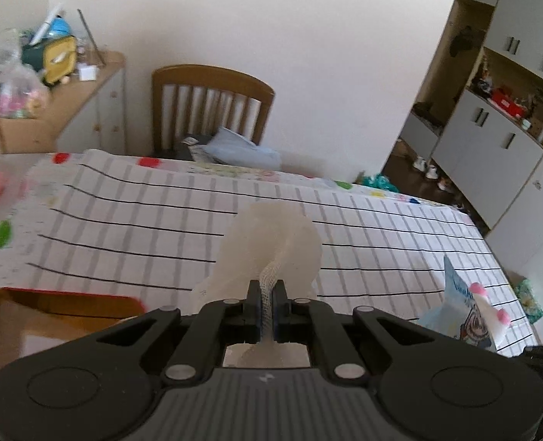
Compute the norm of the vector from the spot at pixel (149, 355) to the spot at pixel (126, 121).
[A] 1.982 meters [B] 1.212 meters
[B]
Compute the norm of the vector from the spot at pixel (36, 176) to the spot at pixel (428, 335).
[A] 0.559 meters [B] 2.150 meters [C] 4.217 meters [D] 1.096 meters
[A]
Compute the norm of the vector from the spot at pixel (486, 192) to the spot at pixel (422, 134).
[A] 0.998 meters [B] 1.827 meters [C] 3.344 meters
[A]
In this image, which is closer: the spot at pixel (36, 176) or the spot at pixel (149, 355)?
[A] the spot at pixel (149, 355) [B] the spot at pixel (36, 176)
[A]
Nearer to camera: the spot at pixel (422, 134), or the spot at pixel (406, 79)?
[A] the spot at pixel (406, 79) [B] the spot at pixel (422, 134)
[A]
